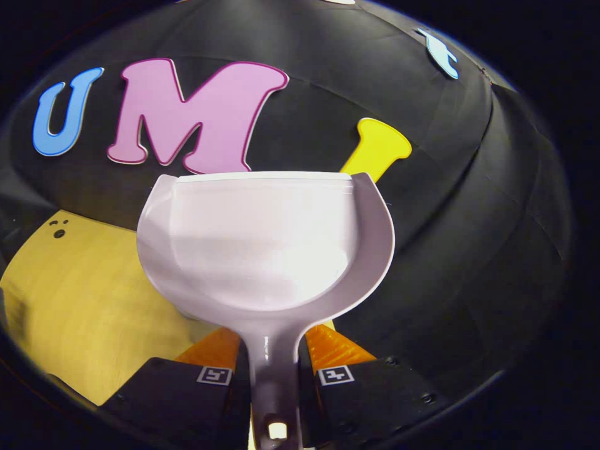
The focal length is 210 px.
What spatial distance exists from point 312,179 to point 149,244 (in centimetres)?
16.0

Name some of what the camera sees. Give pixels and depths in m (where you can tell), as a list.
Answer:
- white plastic dustpan [266,250]: 0.165 m
- table [85,300]

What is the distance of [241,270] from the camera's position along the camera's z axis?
156 millimetres

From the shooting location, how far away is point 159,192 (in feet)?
0.50

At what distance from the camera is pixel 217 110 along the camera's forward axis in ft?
0.85

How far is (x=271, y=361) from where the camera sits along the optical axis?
0.266 feet

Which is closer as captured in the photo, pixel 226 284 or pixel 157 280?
pixel 157 280

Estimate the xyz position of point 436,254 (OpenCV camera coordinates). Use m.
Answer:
(0.482, 0.110, 0.574)

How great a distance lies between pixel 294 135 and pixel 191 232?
258 millimetres

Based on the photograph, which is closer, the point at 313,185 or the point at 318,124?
the point at 313,185

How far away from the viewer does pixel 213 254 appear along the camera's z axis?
0.521 ft

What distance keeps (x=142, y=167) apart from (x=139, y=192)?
0.08 meters

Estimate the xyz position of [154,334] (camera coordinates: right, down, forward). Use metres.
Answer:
(-0.320, 0.283, 0.296)

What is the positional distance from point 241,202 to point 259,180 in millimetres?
30

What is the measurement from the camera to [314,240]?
172 mm

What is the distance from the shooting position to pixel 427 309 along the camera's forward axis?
566mm

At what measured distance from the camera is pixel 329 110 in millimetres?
293

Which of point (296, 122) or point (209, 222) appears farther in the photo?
point (296, 122)
